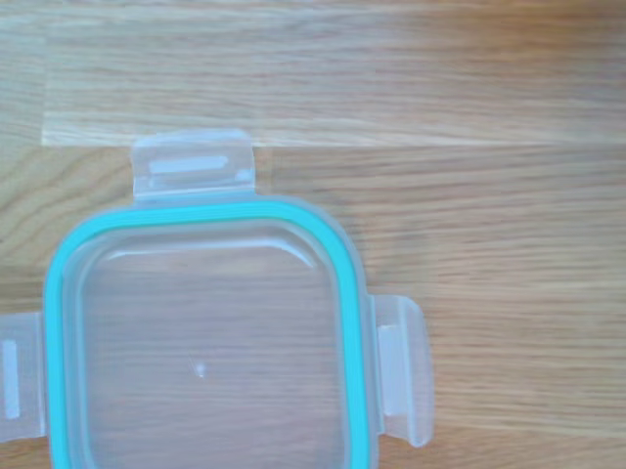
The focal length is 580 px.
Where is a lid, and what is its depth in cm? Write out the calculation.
Position in the image: (218, 336)
Opposite edges: (45, 299), (407, 299)
Span in the image = 407 - 45 = 362 px
True span ≈ 14.3 cm
Distance = focal length * true span / span in the image = 580 * 14.3 / 362 = 22.9 cm
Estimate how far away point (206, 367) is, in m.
0.230
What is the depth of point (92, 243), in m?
0.239
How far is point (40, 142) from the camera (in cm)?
24.8
